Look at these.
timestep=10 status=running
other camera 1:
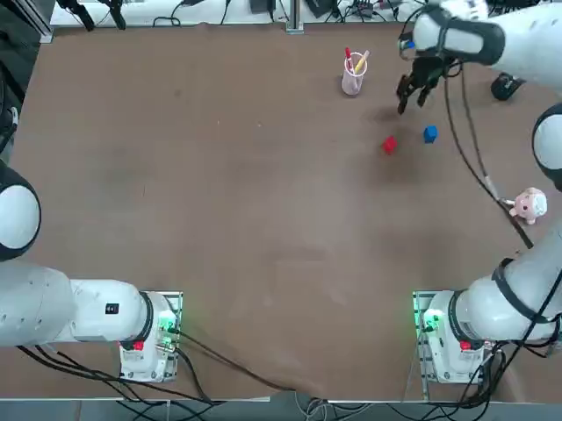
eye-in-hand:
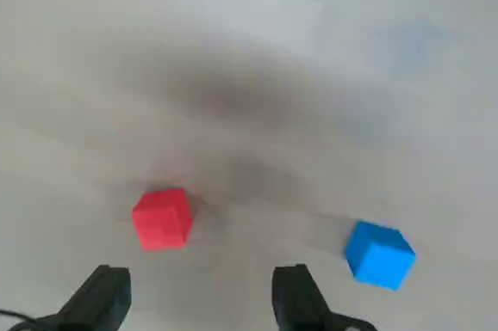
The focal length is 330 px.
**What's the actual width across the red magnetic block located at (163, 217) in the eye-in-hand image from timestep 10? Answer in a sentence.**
The physical width of the red magnetic block located at (163, 217) in the eye-in-hand image from timestep 10 comes out to 4.8 cm.

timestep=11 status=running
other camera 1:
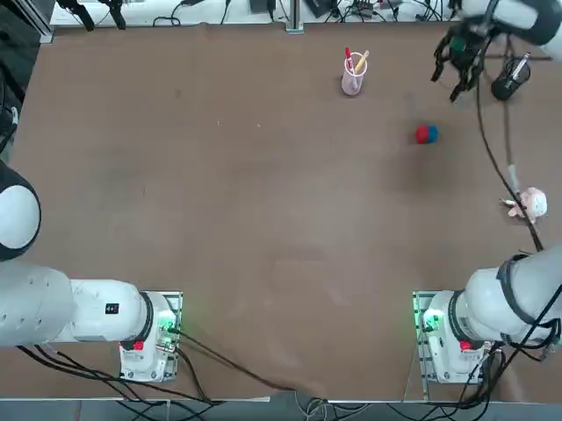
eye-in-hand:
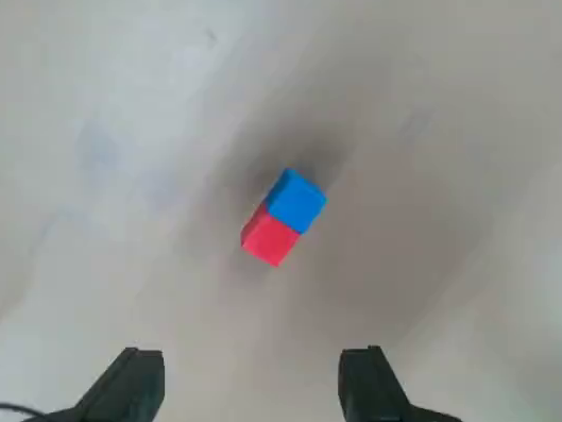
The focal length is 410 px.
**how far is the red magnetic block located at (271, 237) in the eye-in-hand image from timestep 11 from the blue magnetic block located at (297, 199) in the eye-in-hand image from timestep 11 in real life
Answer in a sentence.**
The 3D distance between the blue magnetic block located at (297, 199) in the eye-in-hand image from timestep 11 and the red magnetic block located at (271, 237) in the eye-in-hand image from timestep 11 comes to 3.7 cm.

